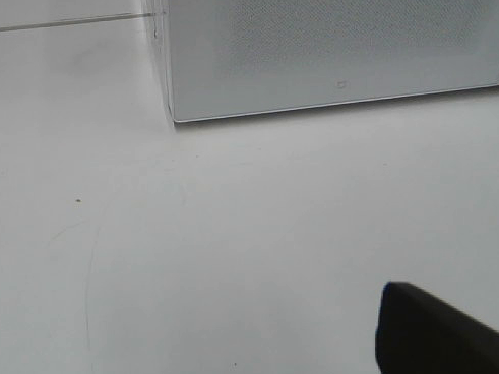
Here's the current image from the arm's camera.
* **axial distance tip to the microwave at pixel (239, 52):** 368 mm
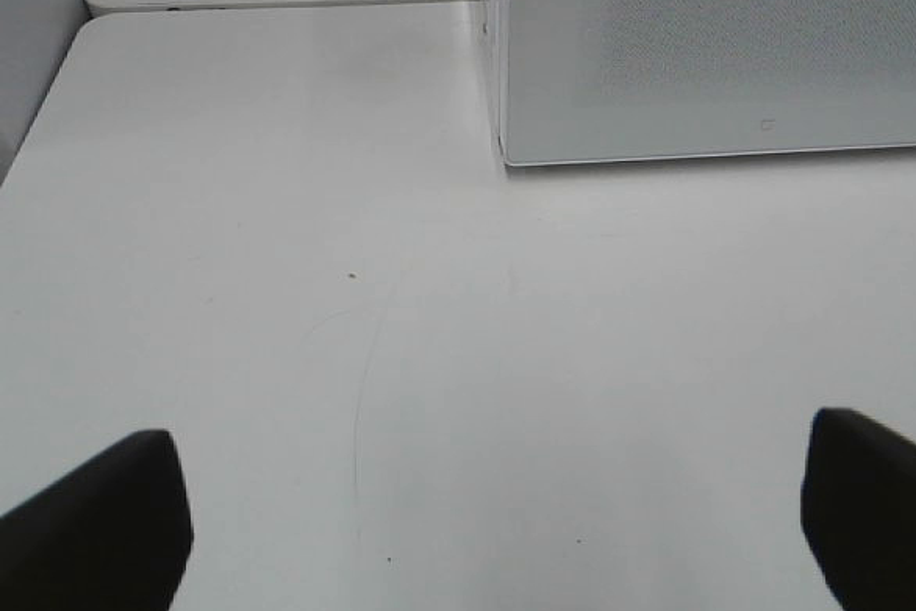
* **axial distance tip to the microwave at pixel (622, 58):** 381 mm
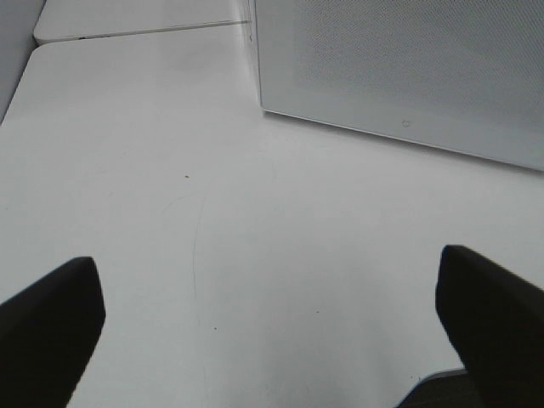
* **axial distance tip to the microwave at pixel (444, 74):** 283 mm
